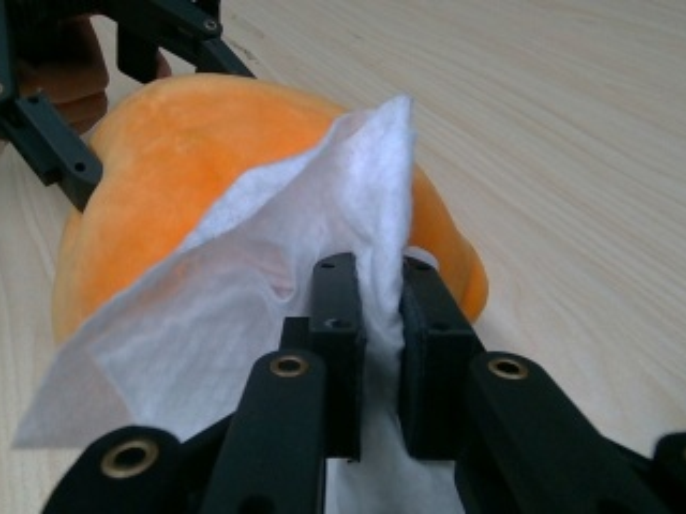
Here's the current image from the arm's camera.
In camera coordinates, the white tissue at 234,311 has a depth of 10.4cm.
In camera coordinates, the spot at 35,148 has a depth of 14.4cm.
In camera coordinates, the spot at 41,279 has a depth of 22.0cm.
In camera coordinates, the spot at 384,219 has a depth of 10.3cm.
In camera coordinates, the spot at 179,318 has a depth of 10.0cm.
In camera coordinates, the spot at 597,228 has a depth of 22.4cm.
